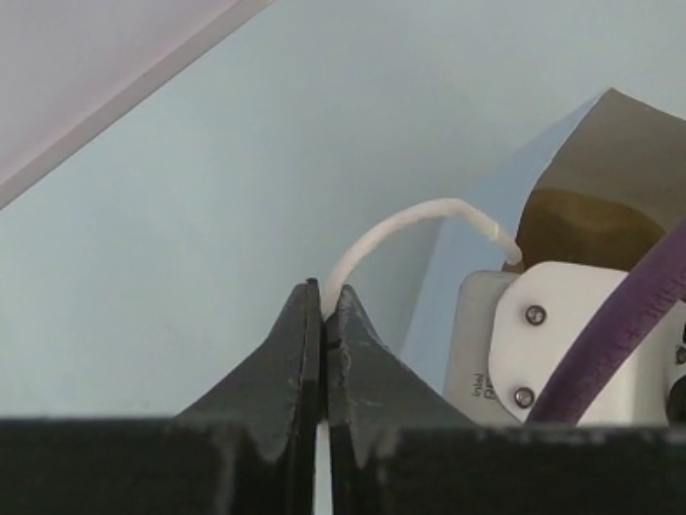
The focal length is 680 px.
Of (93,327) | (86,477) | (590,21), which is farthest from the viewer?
(93,327)

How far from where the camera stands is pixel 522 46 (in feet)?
1.676

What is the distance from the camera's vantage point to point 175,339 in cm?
56.0

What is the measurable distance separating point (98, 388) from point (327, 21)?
0.363 m

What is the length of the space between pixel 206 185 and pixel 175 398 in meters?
0.176

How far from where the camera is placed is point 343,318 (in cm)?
11.5

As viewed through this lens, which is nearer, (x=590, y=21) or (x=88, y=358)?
(x=590, y=21)

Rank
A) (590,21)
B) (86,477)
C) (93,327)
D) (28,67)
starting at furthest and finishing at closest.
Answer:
1. (93,327)
2. (28,67)
3. (590,21)
4. (86,477)

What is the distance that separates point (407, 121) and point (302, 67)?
0.105m

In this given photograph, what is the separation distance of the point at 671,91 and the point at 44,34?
474 mm

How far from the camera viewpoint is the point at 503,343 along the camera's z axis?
0.163 metres

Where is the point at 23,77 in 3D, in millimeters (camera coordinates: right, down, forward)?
(-265, -149, 547)

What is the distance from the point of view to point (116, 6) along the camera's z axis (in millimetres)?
534

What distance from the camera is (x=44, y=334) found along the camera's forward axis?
0.599 meters

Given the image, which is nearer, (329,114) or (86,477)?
(86,477)

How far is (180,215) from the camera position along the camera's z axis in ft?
1.890

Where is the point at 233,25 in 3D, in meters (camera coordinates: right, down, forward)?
(-0.099, -0.207, 0.593)

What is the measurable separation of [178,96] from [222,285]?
0.579 ft

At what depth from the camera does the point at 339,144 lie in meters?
0.543

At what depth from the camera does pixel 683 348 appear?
0.188m

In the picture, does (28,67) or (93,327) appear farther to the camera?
(93,327)

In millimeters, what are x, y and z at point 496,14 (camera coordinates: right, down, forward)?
(119, -189, 521)

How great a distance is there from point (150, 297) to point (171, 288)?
2.1 centimetres
